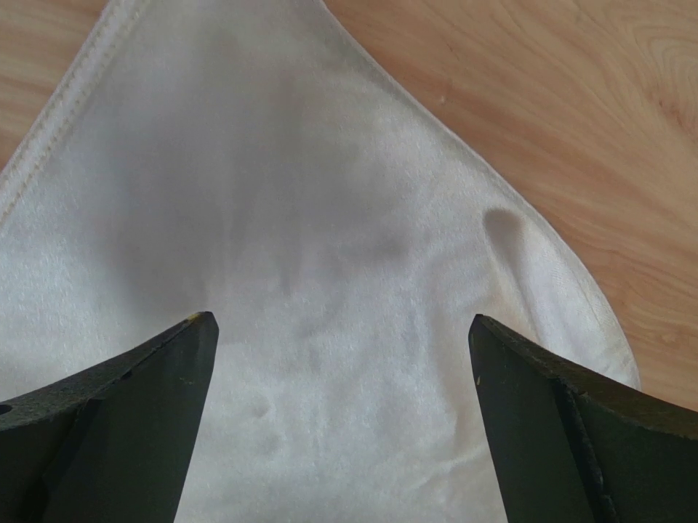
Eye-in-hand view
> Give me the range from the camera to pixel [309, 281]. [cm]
Roughly 17.0 cm.
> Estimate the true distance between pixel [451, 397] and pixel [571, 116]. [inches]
Roughly 4.9 in.
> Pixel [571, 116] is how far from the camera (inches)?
Roughly 7.0 in.
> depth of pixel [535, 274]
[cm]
Roughly 19.7 cm.
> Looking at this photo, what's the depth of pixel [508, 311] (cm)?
Roughly 19.9 cm.
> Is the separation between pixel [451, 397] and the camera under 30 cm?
Yes.
